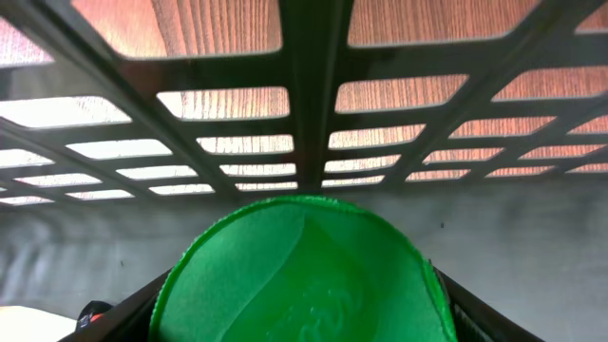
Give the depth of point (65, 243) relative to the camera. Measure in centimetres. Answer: 15.1
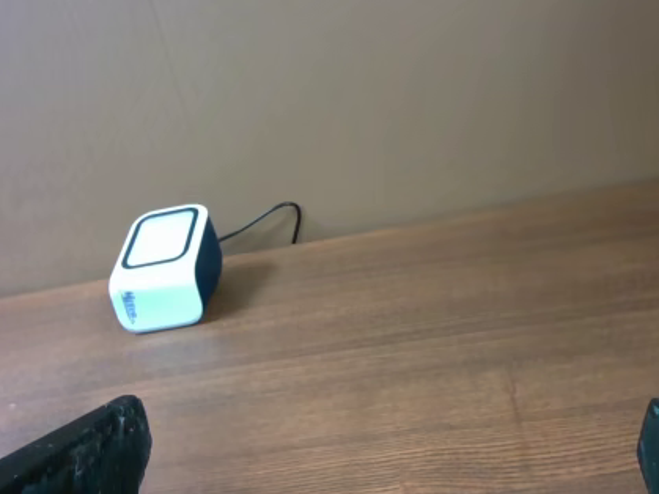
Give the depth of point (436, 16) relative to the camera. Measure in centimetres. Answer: 52.5
